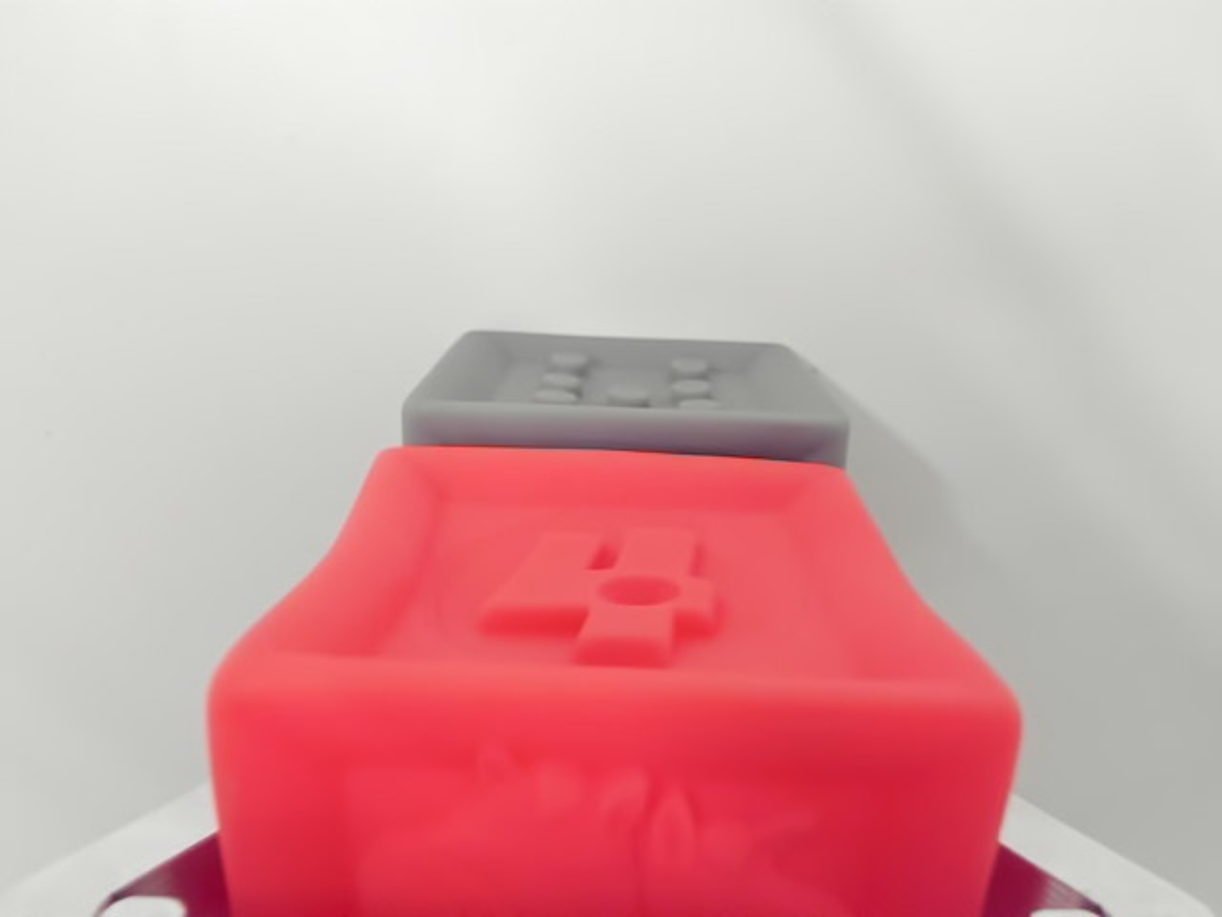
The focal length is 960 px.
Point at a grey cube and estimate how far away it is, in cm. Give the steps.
Pixel: (503, 386)
Edges: (418, 385), (837, 406)
Size in the image = √((837 − 418)² + (406 − 385)²) = 420 px
Real size ≈ 5.3 cm
Depth = focal length × real size / size in the image = 960 × 5.3 / 420 = 12.1 cm
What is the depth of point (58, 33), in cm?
15.0
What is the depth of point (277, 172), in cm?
15.6
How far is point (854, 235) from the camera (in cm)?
16.0
